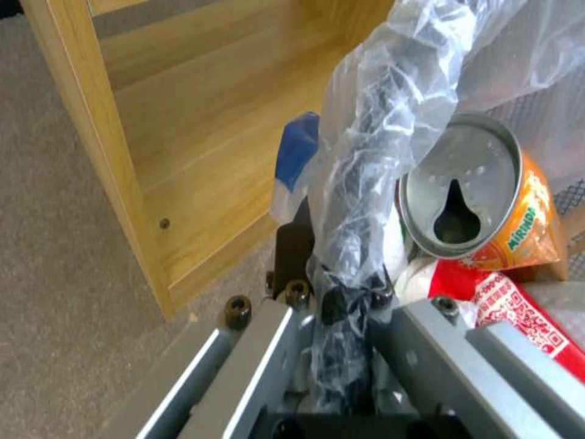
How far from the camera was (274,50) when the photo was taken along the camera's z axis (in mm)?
634

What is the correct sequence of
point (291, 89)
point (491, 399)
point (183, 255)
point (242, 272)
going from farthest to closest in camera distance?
point (291, 89)
point (242, 272)
point (183, 255)
point (491, 399)

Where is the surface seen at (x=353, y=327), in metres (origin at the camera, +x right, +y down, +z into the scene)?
(0.021, 0.027, 0.099)

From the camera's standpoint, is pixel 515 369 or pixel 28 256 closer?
pixel 515 369

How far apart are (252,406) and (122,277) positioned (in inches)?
18.93

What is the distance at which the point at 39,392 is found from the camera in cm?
39.4

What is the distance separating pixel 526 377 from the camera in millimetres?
70

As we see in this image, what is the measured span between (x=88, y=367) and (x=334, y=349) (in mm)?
454

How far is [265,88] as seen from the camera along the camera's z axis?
581mm

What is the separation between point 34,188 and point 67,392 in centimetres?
27.0

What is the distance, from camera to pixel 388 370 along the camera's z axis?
0.318ft

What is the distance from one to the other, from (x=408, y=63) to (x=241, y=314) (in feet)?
0.294

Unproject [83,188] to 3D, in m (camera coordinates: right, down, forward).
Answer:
(-0.362, -0.042, 0.514)

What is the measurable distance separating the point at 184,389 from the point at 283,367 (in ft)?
0.091

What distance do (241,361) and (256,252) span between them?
464 millimetres

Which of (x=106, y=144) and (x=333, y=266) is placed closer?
(x=333, y=266)

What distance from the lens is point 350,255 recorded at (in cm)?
10.5

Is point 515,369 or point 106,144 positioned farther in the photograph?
point 106,144

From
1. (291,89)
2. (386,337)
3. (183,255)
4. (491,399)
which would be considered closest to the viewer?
(491,399)

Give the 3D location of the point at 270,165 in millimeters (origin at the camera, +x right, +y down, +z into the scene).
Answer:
(-35, -70, 510)

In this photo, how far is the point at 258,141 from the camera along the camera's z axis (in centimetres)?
52.4

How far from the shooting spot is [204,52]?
1.889 ft

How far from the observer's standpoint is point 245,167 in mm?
496
